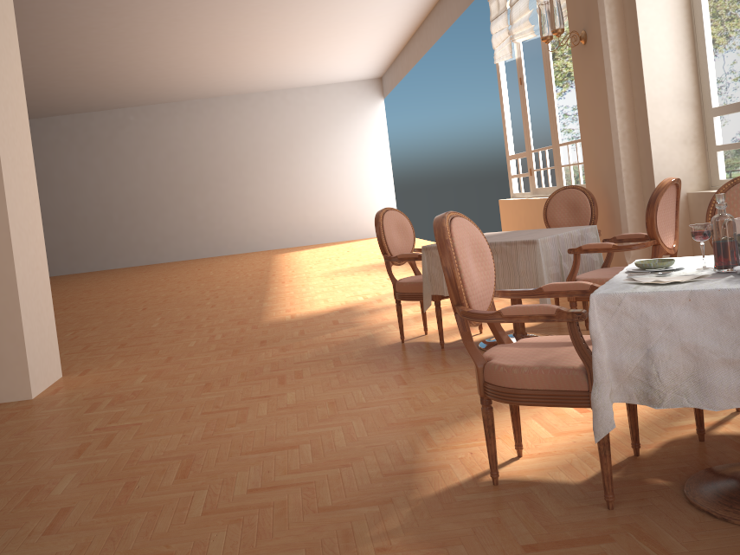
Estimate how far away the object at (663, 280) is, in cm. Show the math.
Edges: (627, 279), (710, 275)
Real span ≈ 23.2 cm
Span in the image = √((710 - 627)² + (279 - 275)²) = 83 px
Focal length ≈ 770 px
Distance = focal length × real span / span in the image = 770 × 23.2 / 83 = 215.2 cm
